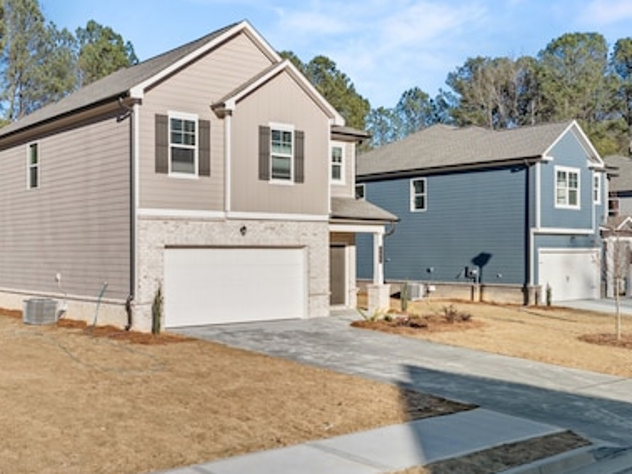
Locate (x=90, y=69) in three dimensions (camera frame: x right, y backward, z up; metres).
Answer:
(-14.37, -43.12, 10.71)

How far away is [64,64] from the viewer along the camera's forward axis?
41.7m

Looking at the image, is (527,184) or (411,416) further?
(527,184)

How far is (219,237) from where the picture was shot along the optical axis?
1793 centimetres

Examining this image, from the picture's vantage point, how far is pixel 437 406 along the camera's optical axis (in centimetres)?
992

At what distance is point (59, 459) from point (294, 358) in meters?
7.20

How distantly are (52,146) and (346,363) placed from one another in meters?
11.5

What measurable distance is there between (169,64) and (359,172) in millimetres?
17017

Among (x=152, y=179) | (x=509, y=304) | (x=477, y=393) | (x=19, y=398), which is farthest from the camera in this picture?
(x=509, y=304)

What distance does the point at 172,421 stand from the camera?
27.5 ft

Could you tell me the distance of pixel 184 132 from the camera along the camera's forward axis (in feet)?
57.1

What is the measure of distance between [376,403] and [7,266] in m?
16.3

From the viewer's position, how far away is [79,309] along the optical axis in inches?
710

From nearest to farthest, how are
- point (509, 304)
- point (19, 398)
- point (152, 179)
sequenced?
1. point (19, 398)
2. point (152, 179)
3. point (509, 304)

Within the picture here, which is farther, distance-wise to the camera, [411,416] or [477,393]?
[477,393]

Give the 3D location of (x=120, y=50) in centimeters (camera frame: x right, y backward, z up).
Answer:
(-1307, -4545, 1246)

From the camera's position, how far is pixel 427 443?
7.95 meters

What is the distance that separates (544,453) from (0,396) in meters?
7.08

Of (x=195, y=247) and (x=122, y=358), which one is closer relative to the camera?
(x=122, y=358)

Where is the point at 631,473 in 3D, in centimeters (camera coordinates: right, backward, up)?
(333, -755, -251)

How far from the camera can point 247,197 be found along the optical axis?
18.4 metres

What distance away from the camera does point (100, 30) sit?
151 feet

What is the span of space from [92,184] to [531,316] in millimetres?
14702
